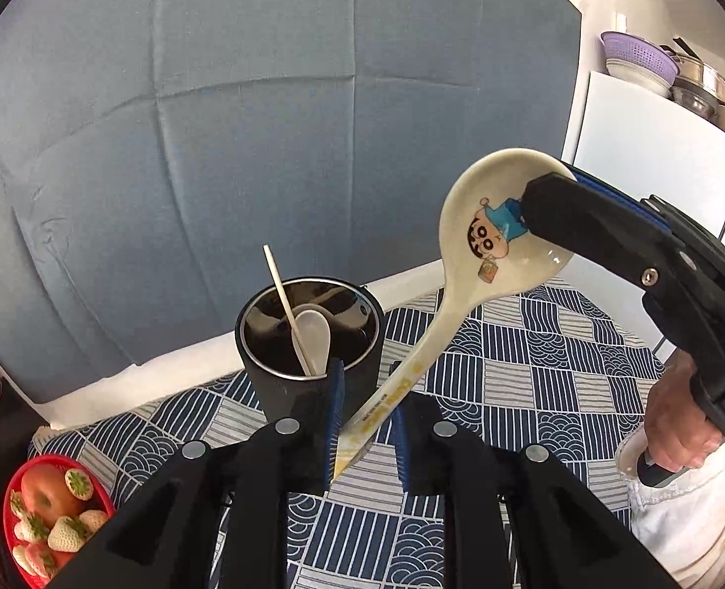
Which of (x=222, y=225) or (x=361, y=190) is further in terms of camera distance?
(x=361, y=190)

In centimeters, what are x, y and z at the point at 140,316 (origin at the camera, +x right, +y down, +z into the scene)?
(-27.0, 2.7, 29.9)

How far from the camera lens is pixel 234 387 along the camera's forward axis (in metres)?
0.33

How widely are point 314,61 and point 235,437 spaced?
403mm

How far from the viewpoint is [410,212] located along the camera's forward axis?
17.23 inches

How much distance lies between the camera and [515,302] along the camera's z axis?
0.48 metres

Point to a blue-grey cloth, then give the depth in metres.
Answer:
[266,119], 0.257 metres

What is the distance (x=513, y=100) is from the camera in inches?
15.82

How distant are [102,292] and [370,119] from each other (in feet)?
1.21

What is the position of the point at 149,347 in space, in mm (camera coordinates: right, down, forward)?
(-283, 70, 330)

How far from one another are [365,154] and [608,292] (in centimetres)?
74.4

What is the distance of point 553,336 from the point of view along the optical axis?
419 mm

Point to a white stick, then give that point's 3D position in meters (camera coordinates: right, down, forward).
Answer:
(283, 293), at (-0.062, -0.001, 0.236)

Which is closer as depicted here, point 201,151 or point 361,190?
point 201,151

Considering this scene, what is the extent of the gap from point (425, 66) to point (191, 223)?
0.34 m

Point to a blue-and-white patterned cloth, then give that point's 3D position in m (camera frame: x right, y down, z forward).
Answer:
(539,368), at (0.251, 0.105, 0.374)

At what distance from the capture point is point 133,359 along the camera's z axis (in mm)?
324

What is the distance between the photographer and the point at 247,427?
0.971 feet

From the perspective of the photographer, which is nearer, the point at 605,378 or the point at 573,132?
the point at 605,378

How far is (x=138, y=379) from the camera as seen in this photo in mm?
321

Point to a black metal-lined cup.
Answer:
[278,392]

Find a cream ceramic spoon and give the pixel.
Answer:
(502, 228)
